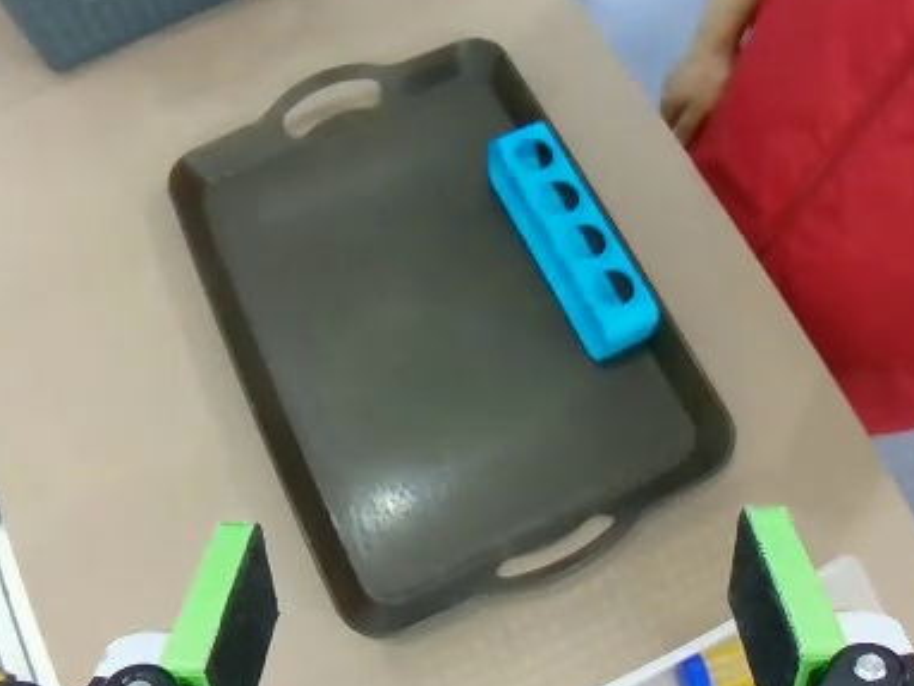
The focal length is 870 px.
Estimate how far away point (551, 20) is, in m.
0.728
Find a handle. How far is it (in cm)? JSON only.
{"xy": [575, 548], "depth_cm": 55.1}
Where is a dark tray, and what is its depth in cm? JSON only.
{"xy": [448, 438], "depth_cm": 58.2}
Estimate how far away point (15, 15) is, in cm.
61.9
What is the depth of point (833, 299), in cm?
62.4
